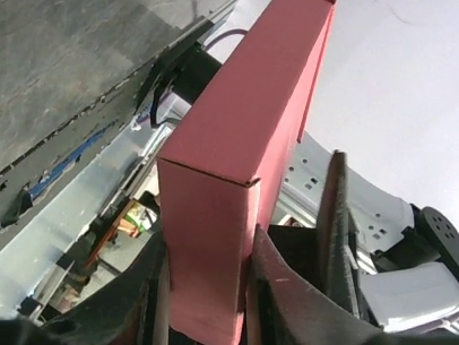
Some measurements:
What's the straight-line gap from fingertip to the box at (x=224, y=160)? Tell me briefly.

5.0 centimeters.

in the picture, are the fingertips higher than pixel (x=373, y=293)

Yes.

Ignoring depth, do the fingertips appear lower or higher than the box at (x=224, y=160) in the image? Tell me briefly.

The fingertips are lower in the image.

